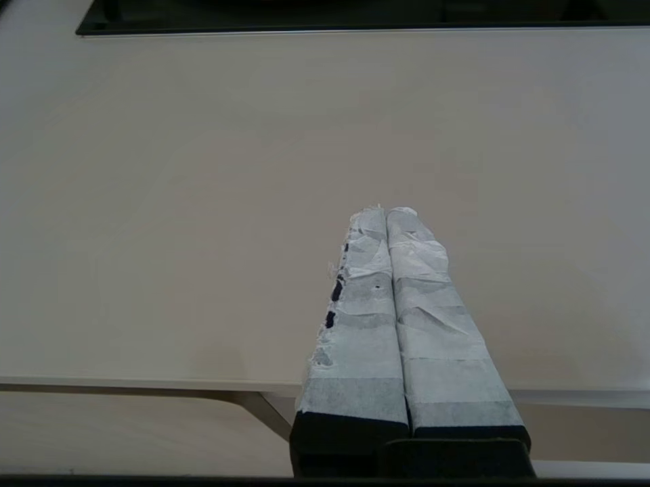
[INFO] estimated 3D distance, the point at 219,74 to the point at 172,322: 8 inches
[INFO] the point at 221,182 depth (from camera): 11 inches
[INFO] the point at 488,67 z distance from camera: 13 inches
